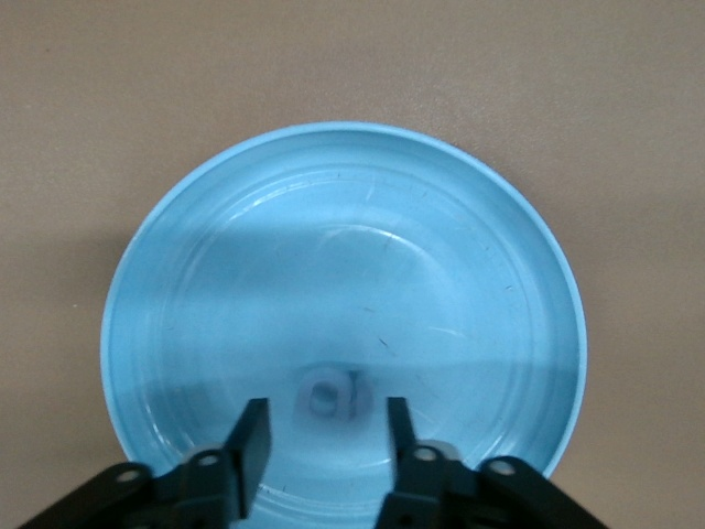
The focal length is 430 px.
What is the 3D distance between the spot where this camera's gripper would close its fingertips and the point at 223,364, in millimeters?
58

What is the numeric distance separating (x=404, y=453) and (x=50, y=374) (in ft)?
0.578

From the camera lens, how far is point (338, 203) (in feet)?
0.596

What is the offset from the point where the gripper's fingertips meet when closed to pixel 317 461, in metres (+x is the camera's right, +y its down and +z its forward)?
(-0.007, 0.033, 0.038)

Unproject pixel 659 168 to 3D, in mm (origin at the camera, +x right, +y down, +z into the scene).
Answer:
(133, -43, 184)

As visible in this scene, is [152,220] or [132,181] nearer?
[152,220]

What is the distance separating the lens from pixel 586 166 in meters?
0.184

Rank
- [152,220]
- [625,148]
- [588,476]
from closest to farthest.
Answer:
[152,220]
[625,148]
[588,476]

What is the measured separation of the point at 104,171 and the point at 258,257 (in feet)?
0.251

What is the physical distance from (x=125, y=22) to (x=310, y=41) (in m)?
0.076

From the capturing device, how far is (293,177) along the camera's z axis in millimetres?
176

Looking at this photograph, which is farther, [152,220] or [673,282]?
[673,282]

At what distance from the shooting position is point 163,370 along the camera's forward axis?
0.189 m

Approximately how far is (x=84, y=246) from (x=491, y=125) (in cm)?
18.7

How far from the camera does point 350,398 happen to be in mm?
190

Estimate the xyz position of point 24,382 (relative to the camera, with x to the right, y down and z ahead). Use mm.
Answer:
(-156, 55, 199)

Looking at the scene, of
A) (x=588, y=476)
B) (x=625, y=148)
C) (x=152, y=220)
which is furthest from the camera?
(x=588, y=476)

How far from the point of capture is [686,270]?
0.628ft

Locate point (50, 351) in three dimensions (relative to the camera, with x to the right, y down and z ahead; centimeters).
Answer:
(-14.2, 3.9, 19.7)

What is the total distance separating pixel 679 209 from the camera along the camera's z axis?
0.613 feet

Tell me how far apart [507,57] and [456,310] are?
0.358ft

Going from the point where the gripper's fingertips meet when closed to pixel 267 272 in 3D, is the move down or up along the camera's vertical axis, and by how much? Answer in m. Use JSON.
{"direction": "up", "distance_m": 0.057}

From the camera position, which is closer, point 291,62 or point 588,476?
point 291,62

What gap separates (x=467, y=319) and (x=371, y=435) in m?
0.071

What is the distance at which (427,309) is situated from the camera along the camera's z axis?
190mm

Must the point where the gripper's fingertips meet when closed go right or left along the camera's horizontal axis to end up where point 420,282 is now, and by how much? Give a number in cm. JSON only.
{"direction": "right", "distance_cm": 4.0}

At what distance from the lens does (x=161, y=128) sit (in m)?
0.181
